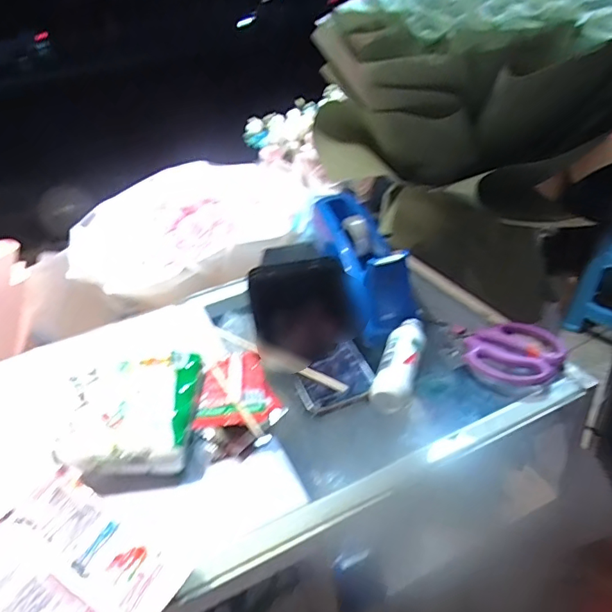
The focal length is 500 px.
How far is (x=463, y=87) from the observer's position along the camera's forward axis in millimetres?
598

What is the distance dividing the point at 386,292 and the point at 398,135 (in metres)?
0.256

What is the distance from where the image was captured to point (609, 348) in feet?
5.382

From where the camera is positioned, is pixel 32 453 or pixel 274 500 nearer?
pixel 274 500

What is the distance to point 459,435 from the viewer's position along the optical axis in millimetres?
436

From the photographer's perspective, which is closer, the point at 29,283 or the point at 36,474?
the point at 36,474

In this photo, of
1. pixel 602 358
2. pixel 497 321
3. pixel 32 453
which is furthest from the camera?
pixel 602 358

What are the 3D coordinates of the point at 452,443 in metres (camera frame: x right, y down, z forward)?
(0.130, 0.122, 0.440)

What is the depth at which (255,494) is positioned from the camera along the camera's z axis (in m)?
0.425

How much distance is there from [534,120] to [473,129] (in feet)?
0.223

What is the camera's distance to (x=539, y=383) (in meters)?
0.477

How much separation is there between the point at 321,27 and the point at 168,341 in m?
0.499

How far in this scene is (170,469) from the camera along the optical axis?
434mm

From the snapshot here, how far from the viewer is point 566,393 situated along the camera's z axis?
18.53 inches

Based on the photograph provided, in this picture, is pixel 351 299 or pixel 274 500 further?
pixel 351 299

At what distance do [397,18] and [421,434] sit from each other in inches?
18.81

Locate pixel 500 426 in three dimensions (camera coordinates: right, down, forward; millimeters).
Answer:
(174, 108, 445)

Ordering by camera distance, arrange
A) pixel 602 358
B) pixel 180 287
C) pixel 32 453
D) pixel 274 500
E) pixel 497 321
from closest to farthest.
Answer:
pixel 274 500
pixel 32 453
pixel 497 321
pixel 180 287
pixel 602 358

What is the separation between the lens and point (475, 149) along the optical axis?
2.136ft

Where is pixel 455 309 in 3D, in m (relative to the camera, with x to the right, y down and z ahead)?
(0.190, 0.004, 0.631)

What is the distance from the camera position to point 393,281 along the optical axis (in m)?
0.540

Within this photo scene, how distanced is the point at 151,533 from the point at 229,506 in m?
0.064

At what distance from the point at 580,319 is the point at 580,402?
1.374 meters
